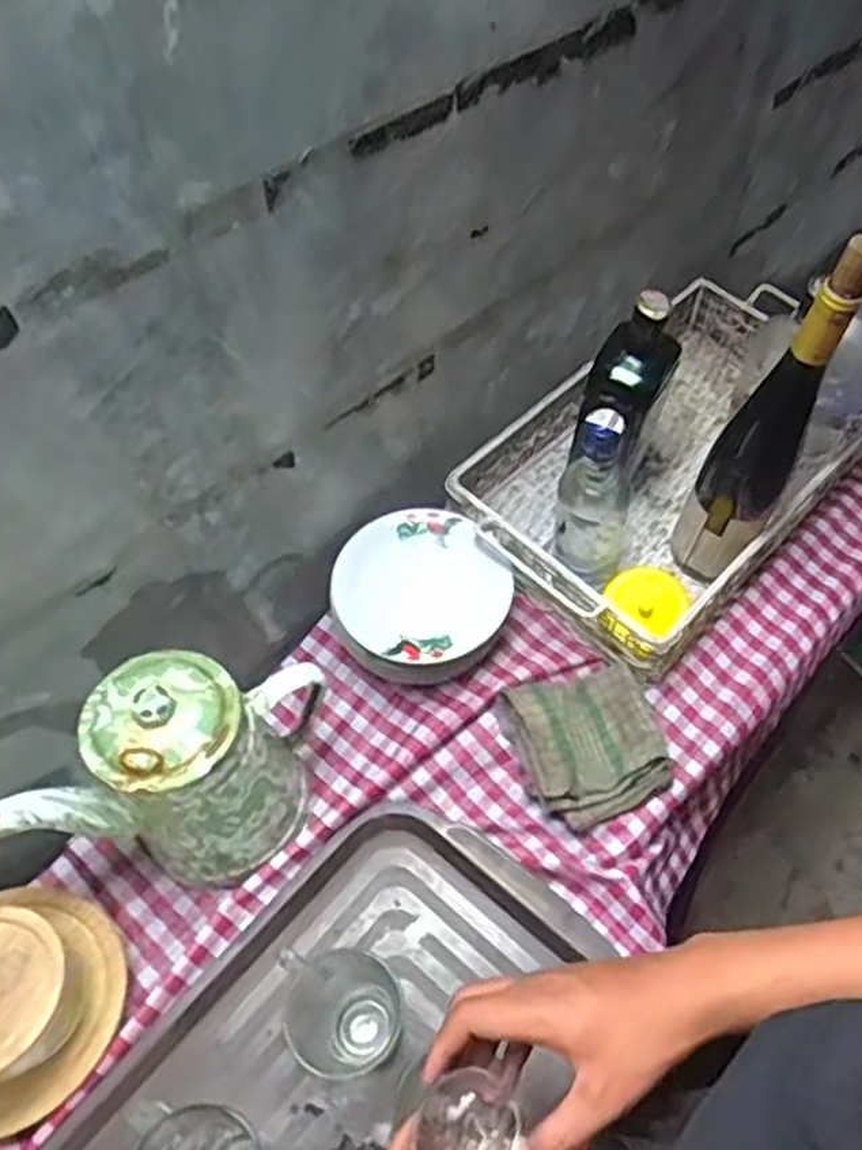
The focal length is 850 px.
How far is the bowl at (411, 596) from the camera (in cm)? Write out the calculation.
Edge pixels: (328, 596), (514, 596)
Physical size ≈ 16.2 cm
Size in the image = 514 - 328 = 186 px
Depth = focal length * physical size / size in the image = 850 * 16.2 / 186 = 74.0 cm
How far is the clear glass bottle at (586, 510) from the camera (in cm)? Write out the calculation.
Edge pixels: (605, 407), (589, 585)
Physical size ≈ 15.4 cm
Size in the image = sqrt((605 - 589)^2 + (585 - 407)^2) = 179 px
Depth = focal length * physical size / size in the image = 850 * 15.4 / 179 = 73.1 cm
